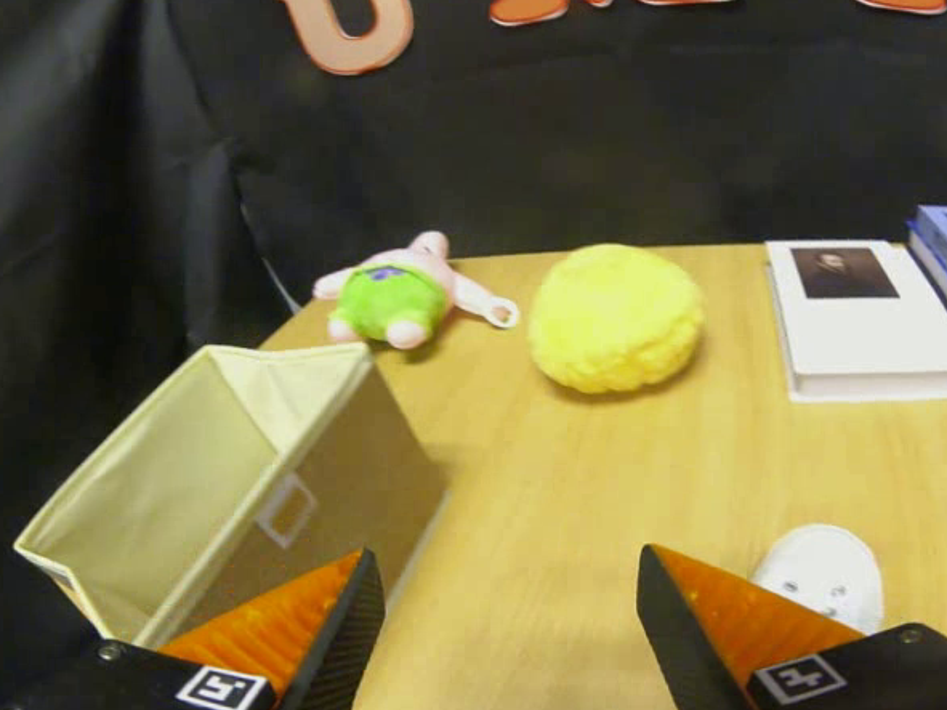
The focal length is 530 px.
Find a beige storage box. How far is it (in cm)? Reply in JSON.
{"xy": [252, 518], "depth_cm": 21.7}
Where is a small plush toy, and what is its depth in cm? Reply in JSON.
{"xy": [401, 289], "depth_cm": 57.6}
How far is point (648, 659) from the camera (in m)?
0.246
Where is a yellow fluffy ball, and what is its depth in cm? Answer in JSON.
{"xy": [614, 321], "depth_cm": 40.3}
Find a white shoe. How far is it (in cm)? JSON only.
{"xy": [821, 569], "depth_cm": 22.4}
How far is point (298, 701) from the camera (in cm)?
6.8
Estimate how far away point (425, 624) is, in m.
0.304
